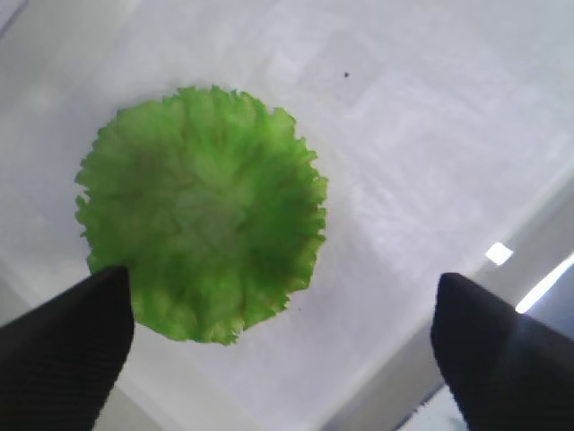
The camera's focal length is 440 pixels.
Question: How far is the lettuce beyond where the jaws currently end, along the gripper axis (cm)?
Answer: About 8.0cm.

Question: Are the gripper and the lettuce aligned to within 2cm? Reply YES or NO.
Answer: NO.

